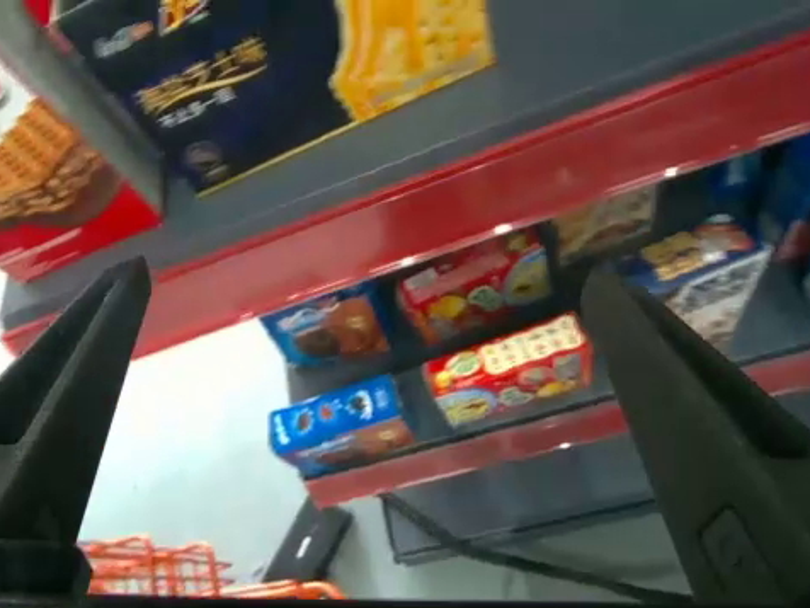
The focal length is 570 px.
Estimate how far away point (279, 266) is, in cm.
26.2
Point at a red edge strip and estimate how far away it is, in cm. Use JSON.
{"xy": [727, 109], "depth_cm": 22.4}
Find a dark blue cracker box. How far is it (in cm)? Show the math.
Position in the image: (334, 431)
Opposite edges: (274, 451), (398, 409)
Span in the image = sqrt((398 - 274)^2 + (451 - 409)^2) = 131 px
Actual span: about 13.1 cm
Depth = focal length * actual span / span in the image = 570 * 13.1 / 131 = 57.0 cm
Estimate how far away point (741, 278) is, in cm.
45.3
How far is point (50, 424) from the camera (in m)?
0.083
